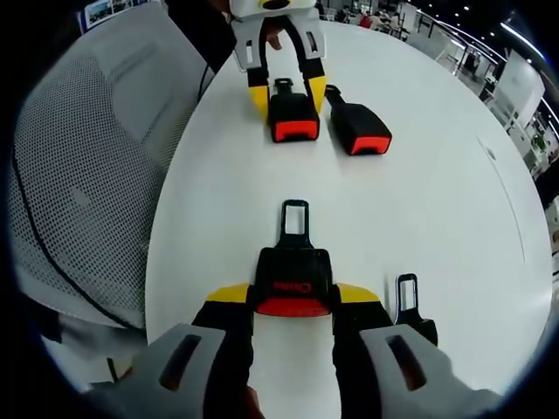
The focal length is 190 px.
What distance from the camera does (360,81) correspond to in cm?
28.1

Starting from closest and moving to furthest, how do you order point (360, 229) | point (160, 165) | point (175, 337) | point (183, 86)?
1. point (175, 337)
2. point (360, 229)
3. point (160, 165)
4. point (183, 86)

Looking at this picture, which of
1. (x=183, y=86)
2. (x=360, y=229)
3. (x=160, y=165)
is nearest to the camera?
(x=360, y=229)

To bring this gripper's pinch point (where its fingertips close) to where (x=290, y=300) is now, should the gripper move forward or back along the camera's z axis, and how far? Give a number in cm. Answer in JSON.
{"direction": "back", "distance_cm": 2.3}

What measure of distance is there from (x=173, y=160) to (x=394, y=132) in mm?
297

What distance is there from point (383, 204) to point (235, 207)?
0.14 metres

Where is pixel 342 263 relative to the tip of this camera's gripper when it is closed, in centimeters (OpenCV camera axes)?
(4.1, -1.8, 1.2)

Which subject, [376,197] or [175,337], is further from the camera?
[376,197]

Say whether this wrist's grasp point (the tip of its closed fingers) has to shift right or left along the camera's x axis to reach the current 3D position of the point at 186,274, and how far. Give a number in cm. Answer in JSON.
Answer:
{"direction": "left", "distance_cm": 8.6}

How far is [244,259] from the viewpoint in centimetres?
13.8

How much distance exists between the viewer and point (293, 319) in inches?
4.61

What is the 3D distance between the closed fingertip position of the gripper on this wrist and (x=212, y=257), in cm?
6.8

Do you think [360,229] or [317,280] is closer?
[317,280]

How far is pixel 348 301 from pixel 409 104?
37.5 cm

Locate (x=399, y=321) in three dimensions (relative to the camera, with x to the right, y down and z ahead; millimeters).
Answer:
(91, 91, 106)

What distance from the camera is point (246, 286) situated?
10.2 cm

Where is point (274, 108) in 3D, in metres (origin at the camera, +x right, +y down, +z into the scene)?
(-0.012, -0.109, 0.182)

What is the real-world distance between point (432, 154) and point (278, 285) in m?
0.28

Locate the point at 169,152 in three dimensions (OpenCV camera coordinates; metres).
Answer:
(-0.155, -0.075, 0.206)

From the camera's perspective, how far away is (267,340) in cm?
10.9

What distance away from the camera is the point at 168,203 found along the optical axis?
160 mm

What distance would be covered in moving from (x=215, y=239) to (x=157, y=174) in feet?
0.41

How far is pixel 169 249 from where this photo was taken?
0.14 meters

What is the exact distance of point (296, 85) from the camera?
0.859 feet

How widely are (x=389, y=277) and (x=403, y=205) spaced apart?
7.6 cm

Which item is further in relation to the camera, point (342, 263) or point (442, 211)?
point (442, 211)

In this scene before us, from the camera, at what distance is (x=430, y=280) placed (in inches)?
4.94
